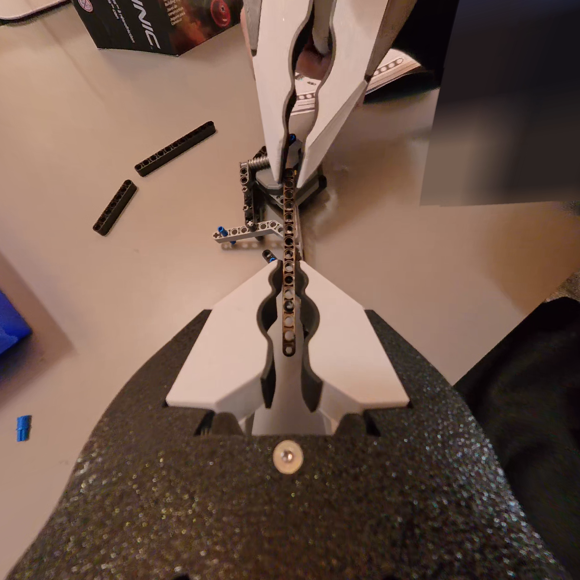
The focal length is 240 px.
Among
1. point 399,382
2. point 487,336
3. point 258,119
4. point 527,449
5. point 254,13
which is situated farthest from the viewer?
point 258,119

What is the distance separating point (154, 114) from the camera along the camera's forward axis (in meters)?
0.249

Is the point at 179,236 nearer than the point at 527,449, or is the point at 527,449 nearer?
the point at 527,449

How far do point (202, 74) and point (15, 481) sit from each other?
38.7 centimetres

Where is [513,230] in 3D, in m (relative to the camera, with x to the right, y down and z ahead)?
(0.203, -0.054, 0.221)

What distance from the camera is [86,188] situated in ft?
0.734

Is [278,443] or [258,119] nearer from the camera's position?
[278,443]

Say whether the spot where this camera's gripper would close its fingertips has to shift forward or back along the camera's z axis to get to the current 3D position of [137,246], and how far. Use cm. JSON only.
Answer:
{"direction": "forward", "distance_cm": 5.7}

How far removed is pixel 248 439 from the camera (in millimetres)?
53

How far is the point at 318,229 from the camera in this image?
0.218 metres

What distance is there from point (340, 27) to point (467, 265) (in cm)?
19.2

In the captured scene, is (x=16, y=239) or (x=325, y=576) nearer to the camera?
(x=325, y=576)

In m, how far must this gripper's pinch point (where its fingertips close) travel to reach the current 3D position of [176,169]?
0.168

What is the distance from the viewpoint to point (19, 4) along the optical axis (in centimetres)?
28.3

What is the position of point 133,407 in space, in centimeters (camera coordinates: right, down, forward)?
(-4.0, 3.0, 6.3)

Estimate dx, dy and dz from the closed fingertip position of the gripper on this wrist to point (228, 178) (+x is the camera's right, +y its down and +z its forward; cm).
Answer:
(-5.8, -9.1, 7.8)

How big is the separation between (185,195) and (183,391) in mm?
207

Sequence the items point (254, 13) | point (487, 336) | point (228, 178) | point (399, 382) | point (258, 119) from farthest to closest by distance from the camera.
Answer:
1. point (258, 119)
2. point (228, 178)
3. point (487, 336)
4. point (254, 13)
5. point (399, 382)

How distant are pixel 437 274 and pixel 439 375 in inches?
6.50

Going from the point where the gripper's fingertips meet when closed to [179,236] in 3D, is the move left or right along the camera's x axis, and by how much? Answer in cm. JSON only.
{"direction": "left", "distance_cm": 9.7}

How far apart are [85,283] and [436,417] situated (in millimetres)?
250

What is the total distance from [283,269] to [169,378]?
0.287 feet

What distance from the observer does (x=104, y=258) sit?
20.6 centimetres

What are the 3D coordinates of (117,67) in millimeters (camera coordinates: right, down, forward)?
(-188, -242, 265)

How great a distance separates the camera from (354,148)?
24.3 cm

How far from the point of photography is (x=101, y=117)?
0.246 meters

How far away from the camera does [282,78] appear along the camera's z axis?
0.442 feet
